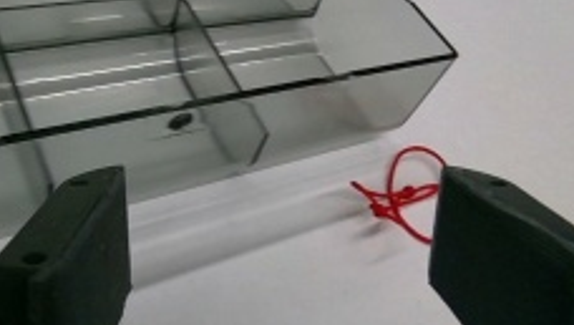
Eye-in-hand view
camera to the surface at x=44, y=195 distance pls
I need it in inches.
about 4.8 inches
What's the 3D distance the surface at x=351, y=185 to the surface at x=182, y=86, in inches?
about 2.6 inches
Which sits in front relative to the camera, the surface at x=351, y=185 or the surface at x=479, y=84?
the surface at x=351, y=185
What's the z-distance of the surface at x=182, y=86 from the camera, in inches?
about 7.3 inches
Would you say the surface at x=127, y=69 is behind the surface at x=300, y=61, depth-wise, from the camera's view?
nope
what is distance of the surface at x=260, y=13 to the camera
I need it in inches.
about 8.0 inches
